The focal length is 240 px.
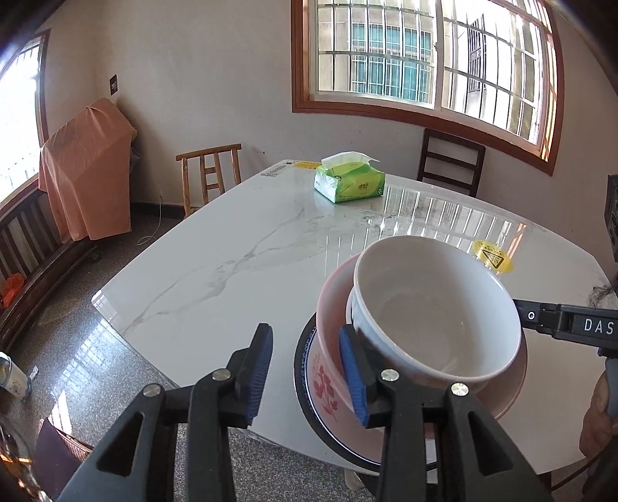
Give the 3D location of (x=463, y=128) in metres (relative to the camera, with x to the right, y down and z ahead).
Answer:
(0.778, -0.683, 0.818)

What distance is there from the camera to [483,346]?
118 mm

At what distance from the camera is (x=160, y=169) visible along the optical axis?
163.5 cm

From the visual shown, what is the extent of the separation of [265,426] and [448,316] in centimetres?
17.3

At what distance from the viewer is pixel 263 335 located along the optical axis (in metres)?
0.10

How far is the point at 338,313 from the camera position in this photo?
0.441ft

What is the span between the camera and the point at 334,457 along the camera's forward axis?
0.476ft

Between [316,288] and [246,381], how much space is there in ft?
0.74

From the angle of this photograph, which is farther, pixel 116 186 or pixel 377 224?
pixel 116 186

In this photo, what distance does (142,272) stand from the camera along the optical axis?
319 millimetres

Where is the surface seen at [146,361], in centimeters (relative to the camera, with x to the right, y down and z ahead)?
(-17.7, 10.6, 20.8)

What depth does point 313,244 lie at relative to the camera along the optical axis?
0.37 m

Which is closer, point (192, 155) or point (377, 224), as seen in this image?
point (377, 224)

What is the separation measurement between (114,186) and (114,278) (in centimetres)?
173.3

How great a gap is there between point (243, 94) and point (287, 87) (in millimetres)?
287

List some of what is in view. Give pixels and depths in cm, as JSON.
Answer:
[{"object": "plate", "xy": [309, 386], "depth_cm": 15.7}, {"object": "table", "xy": [216, 270], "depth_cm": 32.1}, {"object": "pink bowl", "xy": [331, 309], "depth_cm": 13.4}]

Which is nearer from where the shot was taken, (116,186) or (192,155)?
(192,155)

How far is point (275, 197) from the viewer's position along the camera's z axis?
50.2 centimetres
